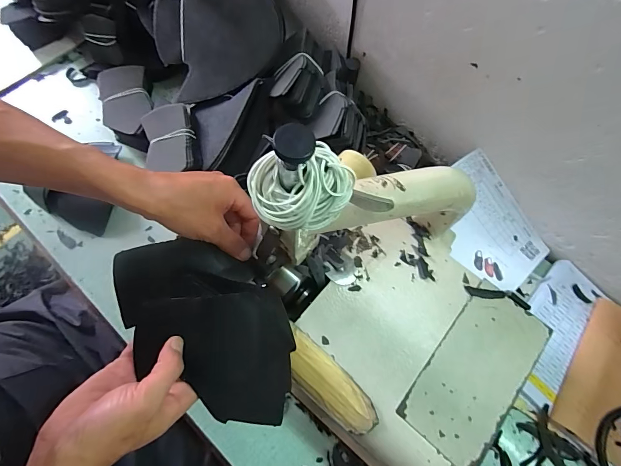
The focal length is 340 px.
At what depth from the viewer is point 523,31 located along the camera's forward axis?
1.159 ft

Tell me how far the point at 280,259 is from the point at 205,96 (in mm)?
303

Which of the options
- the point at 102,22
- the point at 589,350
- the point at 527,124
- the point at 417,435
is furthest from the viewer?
the point at 102,22

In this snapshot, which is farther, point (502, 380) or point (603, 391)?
point (603, 391)

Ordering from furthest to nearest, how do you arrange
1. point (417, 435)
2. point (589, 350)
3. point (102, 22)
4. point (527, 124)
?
1. point (102, 22)
2. point (589, 350)
3. point (527, 124)
4. point (417, 435)

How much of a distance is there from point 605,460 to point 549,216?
0.325m

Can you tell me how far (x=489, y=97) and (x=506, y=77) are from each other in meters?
0.036

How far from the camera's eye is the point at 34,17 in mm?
575

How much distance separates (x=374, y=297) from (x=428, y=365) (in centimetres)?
8.7

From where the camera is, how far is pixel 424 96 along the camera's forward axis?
0.508 meters

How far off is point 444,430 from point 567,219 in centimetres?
35.1

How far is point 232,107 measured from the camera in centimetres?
50.9

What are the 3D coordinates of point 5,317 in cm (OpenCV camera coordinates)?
(-40.5, 11.2, 45.3)

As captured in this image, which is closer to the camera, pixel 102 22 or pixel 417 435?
pixel 417 435

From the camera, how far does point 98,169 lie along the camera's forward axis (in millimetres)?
288

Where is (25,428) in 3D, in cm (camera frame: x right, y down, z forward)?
(-29.1, 20.0, 35.1)

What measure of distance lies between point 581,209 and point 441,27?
303 mm

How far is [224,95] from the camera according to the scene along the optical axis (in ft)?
1.691

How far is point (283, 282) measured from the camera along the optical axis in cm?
38.6

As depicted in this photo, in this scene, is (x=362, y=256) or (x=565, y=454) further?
(x=565, y=454)

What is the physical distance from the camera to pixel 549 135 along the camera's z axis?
415 millimetres

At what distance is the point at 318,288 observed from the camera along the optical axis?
0.381m

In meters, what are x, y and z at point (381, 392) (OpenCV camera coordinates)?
(0.071, 0.159, 0.341)
